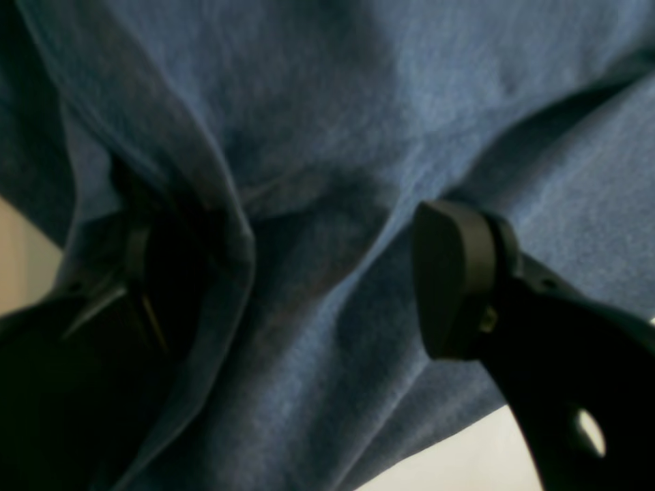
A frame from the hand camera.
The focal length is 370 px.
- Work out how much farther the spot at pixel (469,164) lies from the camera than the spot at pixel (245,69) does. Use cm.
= 3.2
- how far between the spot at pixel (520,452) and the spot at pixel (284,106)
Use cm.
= 20.6
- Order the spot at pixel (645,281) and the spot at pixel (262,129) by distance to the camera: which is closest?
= spot at pixel (262,129)
